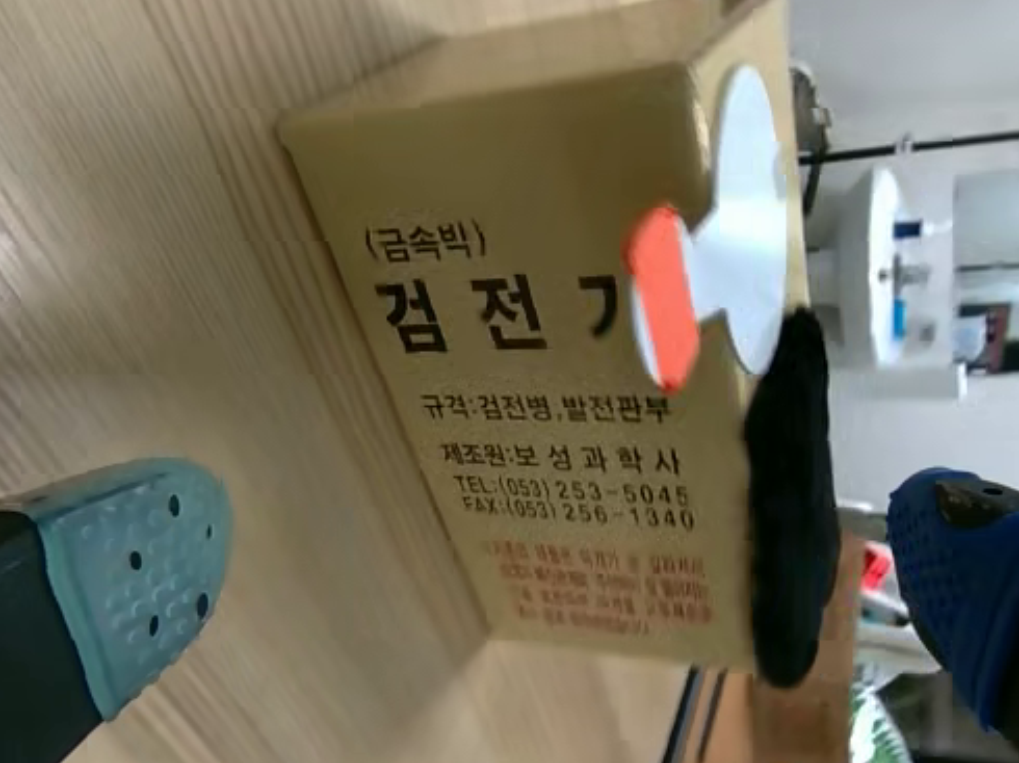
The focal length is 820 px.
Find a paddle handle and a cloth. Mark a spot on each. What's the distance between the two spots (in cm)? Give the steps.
Paddle handle: pixel (664, 317), depth ≈ 13.9 cm
Cloth: pixel (787, 493), depth ≈ 21.0 cm
Difference in the image plane ≈ 4.7 cm
Depth difference = 21.0 − 13.9 = 7.1 cm
Straight-line distance = √(difference in the image plane² + depth difference²) = √(4.7² + 7.1²) = 8.5 cm
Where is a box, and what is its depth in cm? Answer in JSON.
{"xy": [558, 414], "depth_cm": 21.2}
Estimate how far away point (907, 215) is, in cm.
246.1
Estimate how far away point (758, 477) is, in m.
0.20
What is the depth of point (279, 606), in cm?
20.0
